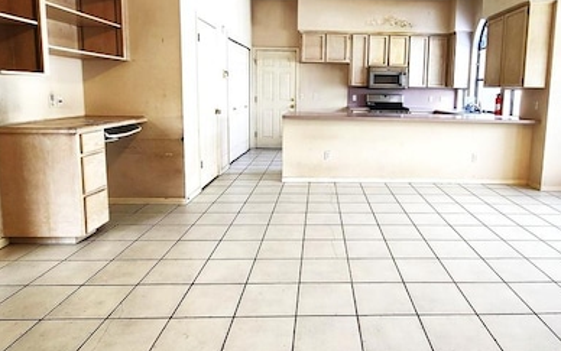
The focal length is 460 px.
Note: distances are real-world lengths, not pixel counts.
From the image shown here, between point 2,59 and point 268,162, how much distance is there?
4.65m

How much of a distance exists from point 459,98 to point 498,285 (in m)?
6.75

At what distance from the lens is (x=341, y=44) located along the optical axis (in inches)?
339

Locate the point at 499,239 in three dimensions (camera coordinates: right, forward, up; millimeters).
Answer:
(1839, 3669, -534)

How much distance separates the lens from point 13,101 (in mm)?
3843

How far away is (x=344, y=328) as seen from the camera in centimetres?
231

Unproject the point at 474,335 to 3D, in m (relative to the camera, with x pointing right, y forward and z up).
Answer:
(0.97, 2.18, -0.80)

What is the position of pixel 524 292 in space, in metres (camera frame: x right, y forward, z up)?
(1.49, 2.64, -0.72)

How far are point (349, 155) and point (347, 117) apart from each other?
1.69ft

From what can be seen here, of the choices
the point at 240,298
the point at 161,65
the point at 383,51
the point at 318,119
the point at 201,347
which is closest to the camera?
the point at 201,347

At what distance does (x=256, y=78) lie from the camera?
9182mm

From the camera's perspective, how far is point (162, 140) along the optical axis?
197 inches

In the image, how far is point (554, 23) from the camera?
5.17 meters

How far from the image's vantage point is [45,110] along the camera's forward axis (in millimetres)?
4279

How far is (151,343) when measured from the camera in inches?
89.4

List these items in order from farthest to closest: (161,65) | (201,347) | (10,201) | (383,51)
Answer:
(383,51)
(161,65)
(10,201)
(201,347)

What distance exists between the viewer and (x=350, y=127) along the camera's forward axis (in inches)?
240

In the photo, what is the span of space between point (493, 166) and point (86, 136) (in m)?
4.92

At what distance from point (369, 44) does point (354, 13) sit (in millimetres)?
607

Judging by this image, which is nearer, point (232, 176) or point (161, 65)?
point (161, 65)

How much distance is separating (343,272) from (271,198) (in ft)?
7.56

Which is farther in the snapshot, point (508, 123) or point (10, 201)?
point (508, 123)
